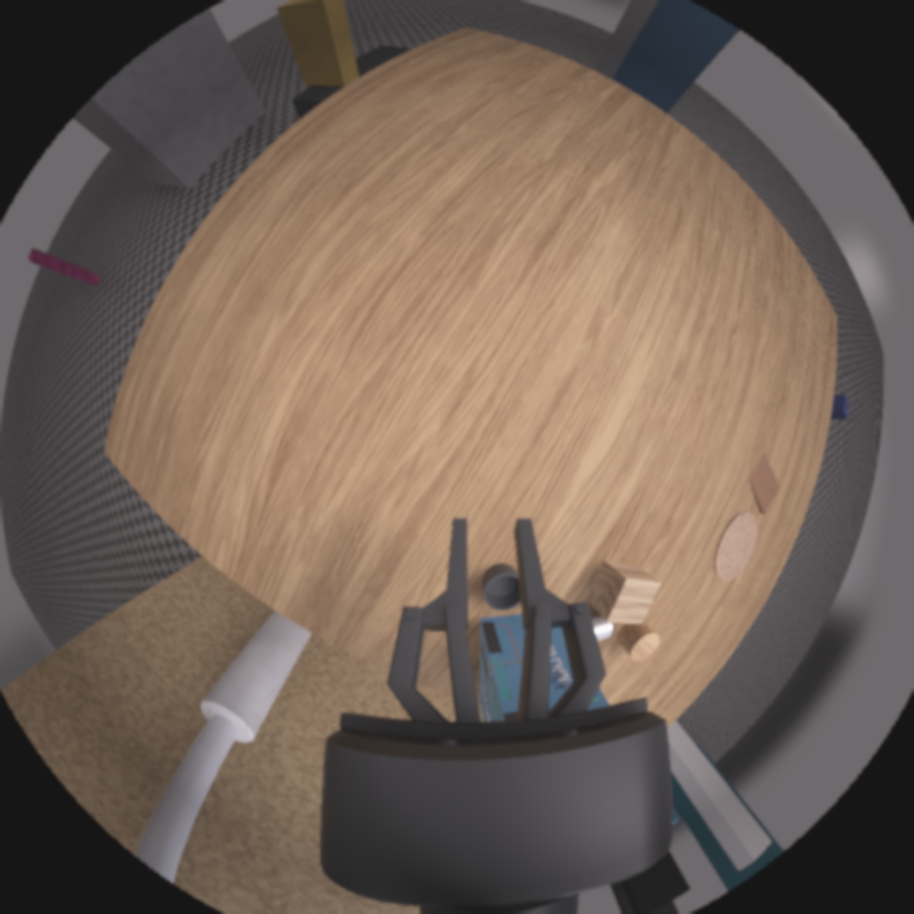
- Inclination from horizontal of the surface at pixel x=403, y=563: 0 deg
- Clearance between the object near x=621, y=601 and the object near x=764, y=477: 195 mm
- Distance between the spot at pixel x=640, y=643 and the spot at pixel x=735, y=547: 180 mm
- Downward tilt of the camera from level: 84 deg
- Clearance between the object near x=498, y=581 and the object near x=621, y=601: 76 mm
